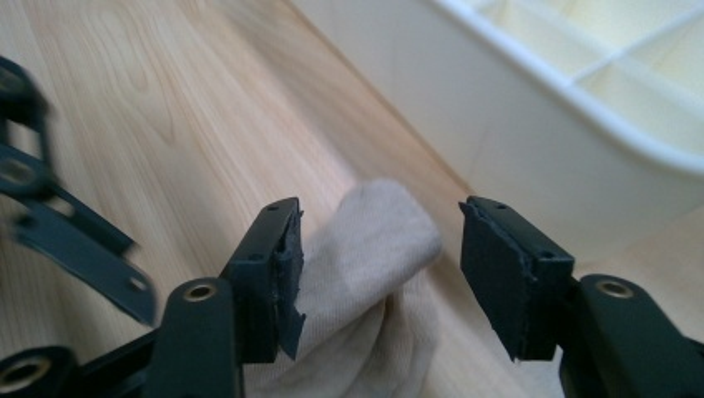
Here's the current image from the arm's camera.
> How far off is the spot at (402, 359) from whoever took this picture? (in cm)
Depth: 11.3 centimetres.
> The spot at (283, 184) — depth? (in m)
0.174 metres from the camera.
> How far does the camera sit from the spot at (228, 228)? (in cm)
It's about 16.2 centimetres away.
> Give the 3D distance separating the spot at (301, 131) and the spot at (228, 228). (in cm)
roughly 6.4 centimetres
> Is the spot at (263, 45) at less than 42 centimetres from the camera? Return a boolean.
True
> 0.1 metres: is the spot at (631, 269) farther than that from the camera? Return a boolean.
True
